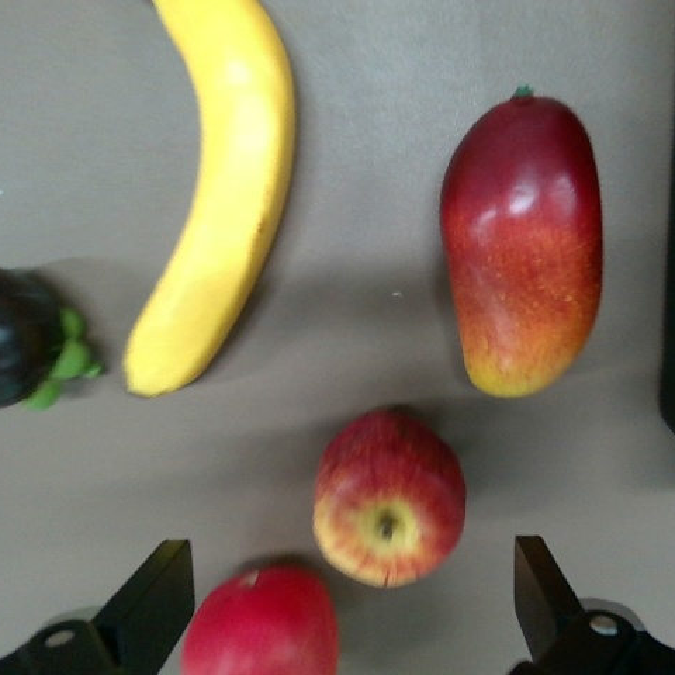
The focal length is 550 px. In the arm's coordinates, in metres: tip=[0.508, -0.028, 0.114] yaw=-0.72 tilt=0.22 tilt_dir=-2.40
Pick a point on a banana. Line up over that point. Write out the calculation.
Banana: at (218, 183)
Where the gripper would land: (371, 432)
Error right in the picture ≈ -0.057 m
Error up in the picture ≈ 0.106 m
Picture right, in the arm's axes = (cos(yaw), sin(yaw)) = (cos(-0.72), sin(-0.72)) = (0.752, -0.659)
Picture up, in the arm's axes = (-sin(yaw), cos(yaw)) = (0.659, 0.752)
Move = error right · picture right + error up · picture up = -0.057 · (0.752, -0.659) + 0.106 · (0.659, 0.752) = (0.027, 0.117) m
Target = tip + move = (0.508, -0.028) + (0.027, 0.117) = (0.535, 0.089) m
Distance to move = √(0.027² + 0.117²) = 0.120 m
Already lined up (within 0.02 m)? 0.120 ≥ 0.02, so no
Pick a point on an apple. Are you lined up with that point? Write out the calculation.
Apple: at (390, 495)
Where the gripper would land: (371, 432)
Error right in the picture ≈ 0.009 m
Error up in the picture ≈ -0.019 m
Picture right, in the arm's axes = (cos(yaw), sin(yaw)) = (cos(-0.72), sin(-0.72)) = (0.752, -0.659)
Picture up, in the arm's axes = (-sin(yaw), cos(yaw)) = (0.659, 0.752)
Move = error right · picture right + error up · picture up = 0.009 · (0.752, -0.659) + (-0.019) · (0.659, 0.752) = (-0.006, -0.020) m
Target = tip + move = (0.508, -0.028) + (-0.006, -0.020) = (0.502, -0.048) m
Distance to move = √((-0.006)² + (-0.020)²) = 0.021 m
Lined up (within 0.02 m)? 0.021 ≥ 0.02, so no
